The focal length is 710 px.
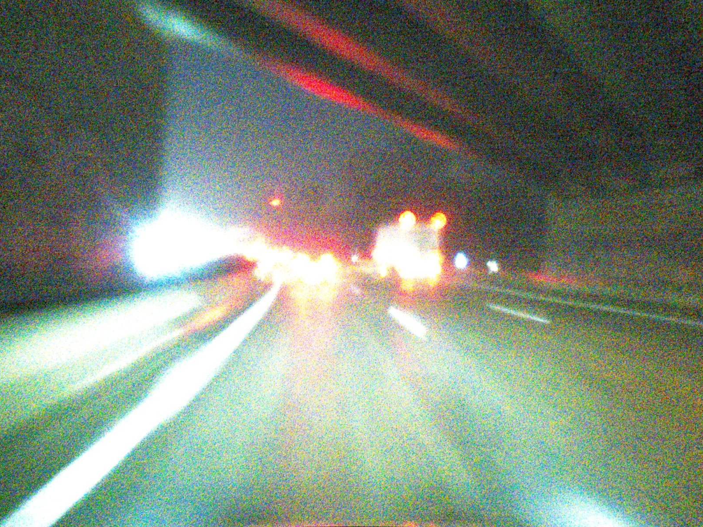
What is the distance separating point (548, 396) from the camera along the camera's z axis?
7.86 metres

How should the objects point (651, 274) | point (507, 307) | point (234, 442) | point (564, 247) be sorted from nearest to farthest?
point (234, 442) < point (507, 307) < point (651, 274) < point (564, 247)

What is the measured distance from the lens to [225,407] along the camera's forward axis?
23.7ft

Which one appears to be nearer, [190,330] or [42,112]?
[42,112]

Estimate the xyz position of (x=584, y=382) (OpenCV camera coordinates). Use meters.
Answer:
(2.91, 1.42, 8.90)

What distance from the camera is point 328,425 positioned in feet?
21.1

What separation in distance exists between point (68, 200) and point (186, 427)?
464 cm

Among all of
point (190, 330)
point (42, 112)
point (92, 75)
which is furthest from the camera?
point (190, 330)

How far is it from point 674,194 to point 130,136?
900 inches

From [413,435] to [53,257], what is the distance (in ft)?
18.7

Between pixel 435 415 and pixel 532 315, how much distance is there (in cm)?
1359

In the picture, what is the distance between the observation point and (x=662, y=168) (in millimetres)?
29139

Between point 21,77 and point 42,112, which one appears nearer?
point 21,77

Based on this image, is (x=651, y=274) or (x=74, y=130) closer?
(x=74, y=130)

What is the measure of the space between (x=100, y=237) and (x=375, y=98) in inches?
511

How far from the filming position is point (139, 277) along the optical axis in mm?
13636

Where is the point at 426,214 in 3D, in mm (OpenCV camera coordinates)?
(5295, -3309, 50109)

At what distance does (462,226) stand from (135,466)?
45.9 meters

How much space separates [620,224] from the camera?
32.8 m

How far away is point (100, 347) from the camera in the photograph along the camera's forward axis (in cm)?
933

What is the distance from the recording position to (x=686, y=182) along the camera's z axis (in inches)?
1075

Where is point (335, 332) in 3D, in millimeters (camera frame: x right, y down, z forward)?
(-322, 1322, 14269)

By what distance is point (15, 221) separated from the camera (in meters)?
8.14
